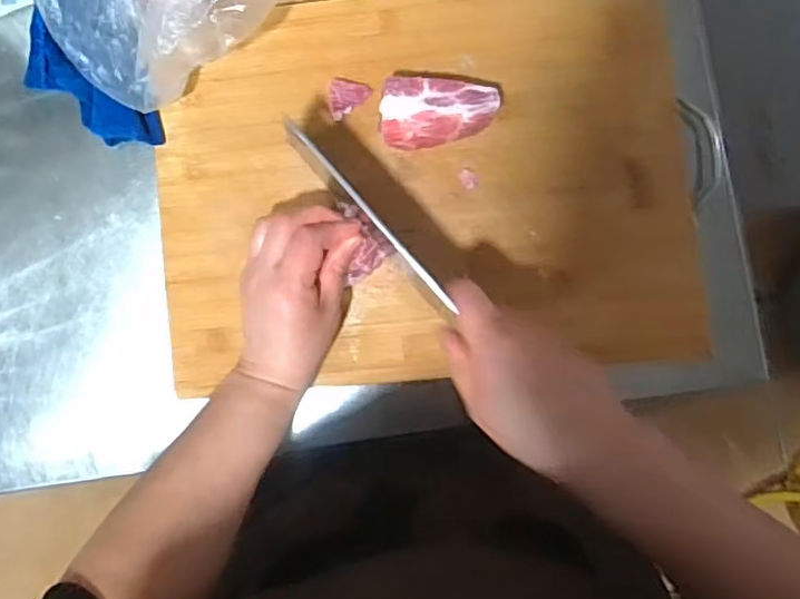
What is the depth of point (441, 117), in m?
0.463
